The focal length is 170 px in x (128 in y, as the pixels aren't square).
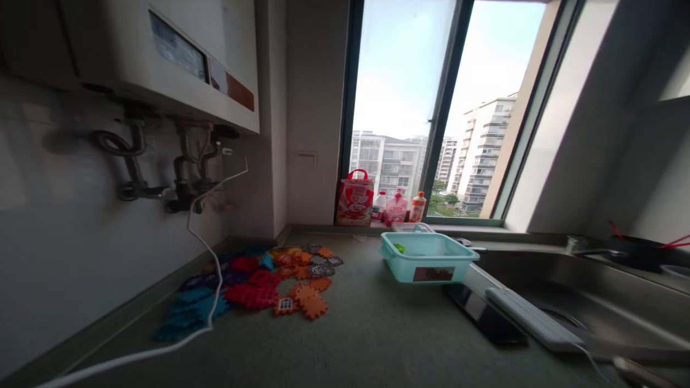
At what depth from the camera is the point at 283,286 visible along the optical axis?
17.63 inches

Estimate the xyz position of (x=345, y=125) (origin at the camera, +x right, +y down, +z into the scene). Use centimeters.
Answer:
(0.3, -42.4, 78.8)

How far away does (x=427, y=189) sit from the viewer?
90.0 centimetres

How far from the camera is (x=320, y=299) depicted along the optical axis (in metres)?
0.410

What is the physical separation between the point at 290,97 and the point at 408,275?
906 millimetres

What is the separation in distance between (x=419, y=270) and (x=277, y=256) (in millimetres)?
441

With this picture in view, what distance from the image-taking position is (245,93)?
40.7 cm

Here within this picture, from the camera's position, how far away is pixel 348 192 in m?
0.726

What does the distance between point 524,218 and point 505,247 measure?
0.251 meters

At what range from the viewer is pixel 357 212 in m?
0.792

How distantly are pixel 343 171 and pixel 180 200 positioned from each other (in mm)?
652

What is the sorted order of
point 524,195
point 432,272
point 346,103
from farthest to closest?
point 524,195 > point 346,103 > point 432,272

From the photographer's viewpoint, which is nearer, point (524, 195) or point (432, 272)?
point (432, 272)

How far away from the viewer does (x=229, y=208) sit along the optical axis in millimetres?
598

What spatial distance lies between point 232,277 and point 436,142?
104.4 centimetres

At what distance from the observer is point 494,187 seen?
1.057 m

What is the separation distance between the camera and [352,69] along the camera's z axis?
719mm

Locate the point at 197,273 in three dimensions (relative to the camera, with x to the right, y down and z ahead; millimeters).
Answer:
(-432, 307, 485)

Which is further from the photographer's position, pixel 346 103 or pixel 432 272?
pixel 346 103

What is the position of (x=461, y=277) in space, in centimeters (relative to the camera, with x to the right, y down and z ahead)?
(34.1, 32.1, 52.3)

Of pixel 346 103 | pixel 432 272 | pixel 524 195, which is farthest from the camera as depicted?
pixel 524 195

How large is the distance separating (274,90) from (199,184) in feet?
1.470
